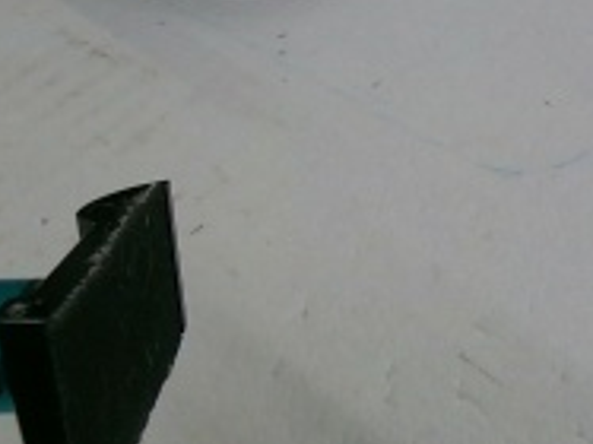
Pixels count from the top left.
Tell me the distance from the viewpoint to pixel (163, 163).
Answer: 221 mm
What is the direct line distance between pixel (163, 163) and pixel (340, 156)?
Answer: 56 mm
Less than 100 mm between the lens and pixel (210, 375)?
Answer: no
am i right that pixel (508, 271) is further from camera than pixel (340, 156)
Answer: no
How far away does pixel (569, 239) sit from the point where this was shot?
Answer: 198 mm
